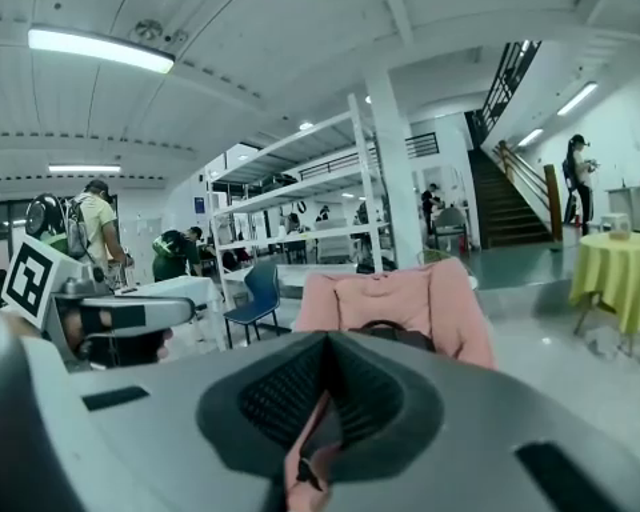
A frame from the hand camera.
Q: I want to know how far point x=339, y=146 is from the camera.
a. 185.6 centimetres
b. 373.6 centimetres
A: a
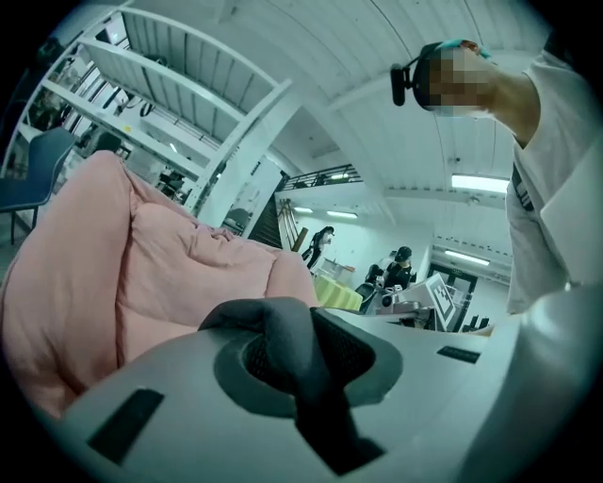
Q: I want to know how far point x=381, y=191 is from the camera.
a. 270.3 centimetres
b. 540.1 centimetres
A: a
